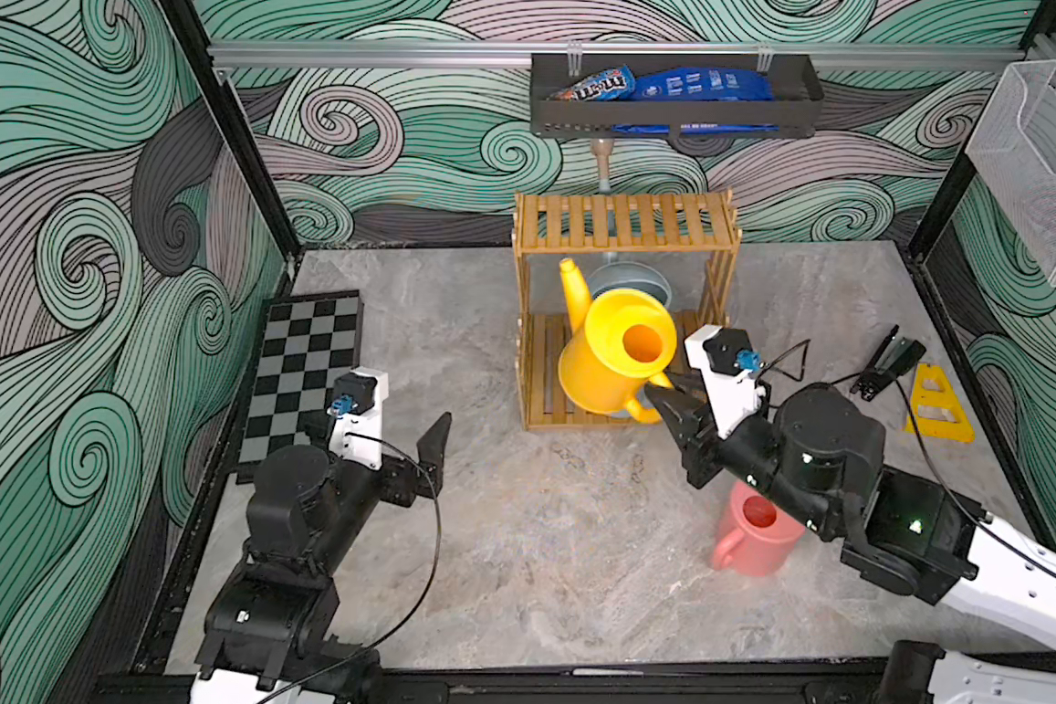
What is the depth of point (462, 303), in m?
1.159
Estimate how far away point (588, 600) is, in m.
0.837
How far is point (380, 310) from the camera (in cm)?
114.2
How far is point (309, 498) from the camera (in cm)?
52.0
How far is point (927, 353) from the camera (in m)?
1.070
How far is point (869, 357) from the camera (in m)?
1.069
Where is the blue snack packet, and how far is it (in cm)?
(753, 84), 94.2 cm
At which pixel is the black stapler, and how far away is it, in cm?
(901, 354), 105.0 cm
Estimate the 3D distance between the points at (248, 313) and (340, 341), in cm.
20.7
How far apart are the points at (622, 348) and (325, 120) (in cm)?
71.8
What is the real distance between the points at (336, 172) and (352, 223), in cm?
12.1
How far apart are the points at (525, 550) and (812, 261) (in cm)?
72.5
